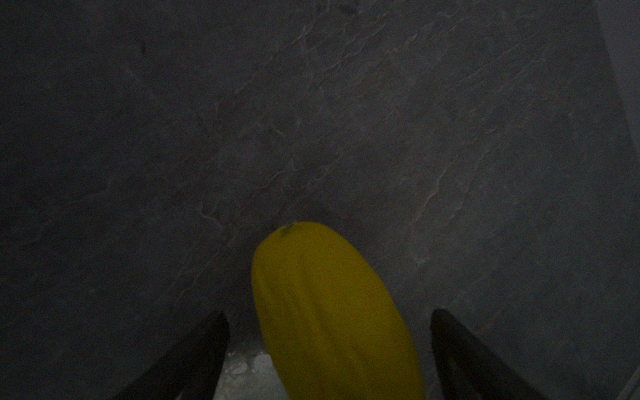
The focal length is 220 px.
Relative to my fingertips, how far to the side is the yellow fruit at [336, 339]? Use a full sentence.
To be in line with the yellow fruit at [336, 339], the fingertips should slide 0.5 cm right.
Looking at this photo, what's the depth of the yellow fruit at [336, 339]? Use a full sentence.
The picture puts the yellow fruit at [336, 339] at a depth of 7.0 cm.
